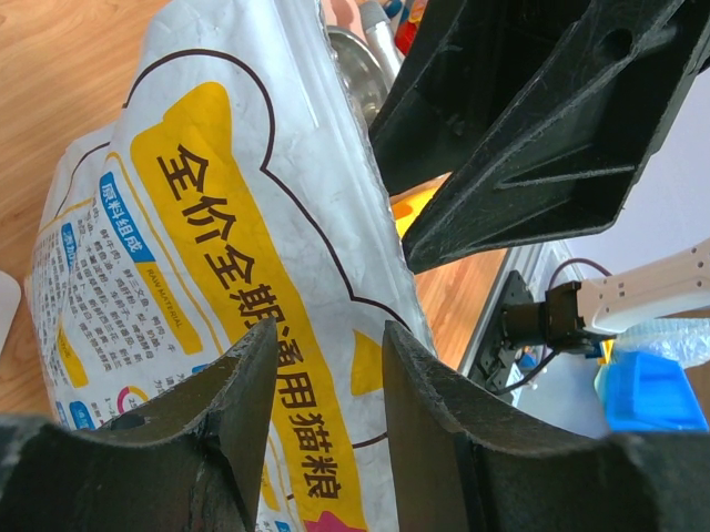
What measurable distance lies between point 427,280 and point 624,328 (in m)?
0.240

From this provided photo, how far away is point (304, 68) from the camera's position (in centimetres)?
13.5

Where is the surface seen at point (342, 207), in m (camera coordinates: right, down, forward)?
(-0.004, -0.017, 0.140)

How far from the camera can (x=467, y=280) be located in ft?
2.247

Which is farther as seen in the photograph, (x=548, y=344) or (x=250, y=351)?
(x=548, y=344)

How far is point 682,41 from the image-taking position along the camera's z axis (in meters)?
0.130

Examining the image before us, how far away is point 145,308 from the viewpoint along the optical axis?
0.178m

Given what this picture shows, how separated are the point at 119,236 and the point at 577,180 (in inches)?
6.37

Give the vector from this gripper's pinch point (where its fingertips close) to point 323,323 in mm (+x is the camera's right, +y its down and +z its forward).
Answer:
(-2, -1, 5)

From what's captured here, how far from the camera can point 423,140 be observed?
178 millimetres

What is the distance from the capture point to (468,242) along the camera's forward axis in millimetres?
150

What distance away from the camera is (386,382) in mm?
134

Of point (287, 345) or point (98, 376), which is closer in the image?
point (287, 345)

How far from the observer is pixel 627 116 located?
149 mm

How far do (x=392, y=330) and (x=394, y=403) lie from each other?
0.022 meters

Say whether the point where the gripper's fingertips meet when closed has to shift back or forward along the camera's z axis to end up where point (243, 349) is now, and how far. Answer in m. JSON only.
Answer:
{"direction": "back", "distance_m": 0.037}

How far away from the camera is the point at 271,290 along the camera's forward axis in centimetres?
15.5

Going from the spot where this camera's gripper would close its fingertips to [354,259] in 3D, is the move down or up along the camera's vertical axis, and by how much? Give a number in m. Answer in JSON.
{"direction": "up", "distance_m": 0.021}

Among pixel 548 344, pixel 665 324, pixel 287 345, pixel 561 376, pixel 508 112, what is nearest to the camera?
pixel 508 112

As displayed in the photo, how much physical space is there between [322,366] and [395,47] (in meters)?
0.537

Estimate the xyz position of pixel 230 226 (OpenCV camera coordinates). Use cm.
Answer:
(-4.0, -1.3, 15.2)

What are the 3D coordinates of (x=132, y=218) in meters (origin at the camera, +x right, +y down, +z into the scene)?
(-0.078, -0.016, 0.164)

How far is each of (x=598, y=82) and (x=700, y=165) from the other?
2.628 ft

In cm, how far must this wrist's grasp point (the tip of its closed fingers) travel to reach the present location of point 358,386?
2.5

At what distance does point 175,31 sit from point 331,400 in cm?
12.6

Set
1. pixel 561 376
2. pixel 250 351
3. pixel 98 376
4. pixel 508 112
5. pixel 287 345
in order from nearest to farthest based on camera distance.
pixel 250 351
pixel 508 112
pixel 287 345
pixel 98 376
pixel 561 376

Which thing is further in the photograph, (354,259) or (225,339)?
(225,339)
